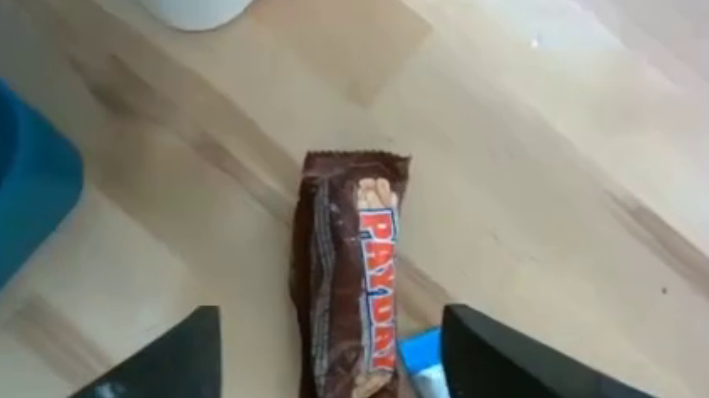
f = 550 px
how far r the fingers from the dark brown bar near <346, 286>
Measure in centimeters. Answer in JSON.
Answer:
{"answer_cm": 7.4}
